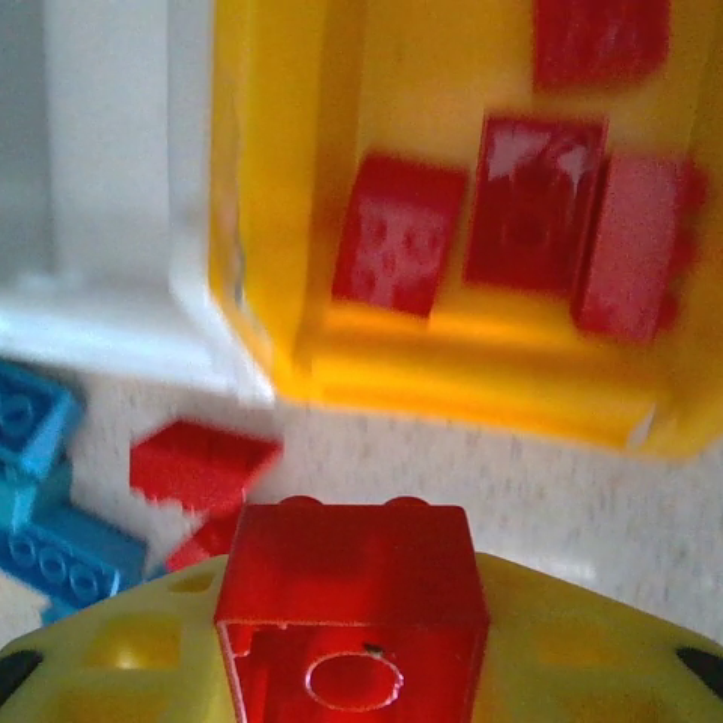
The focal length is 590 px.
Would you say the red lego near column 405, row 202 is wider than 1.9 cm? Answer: Yes.
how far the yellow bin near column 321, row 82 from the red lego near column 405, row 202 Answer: Close to 4.1 cm.
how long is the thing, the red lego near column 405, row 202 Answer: Best guess, 4.4 cm.
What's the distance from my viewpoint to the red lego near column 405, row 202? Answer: Roughly 17.3 cm.
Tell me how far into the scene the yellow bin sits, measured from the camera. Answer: About 15.5 cm.
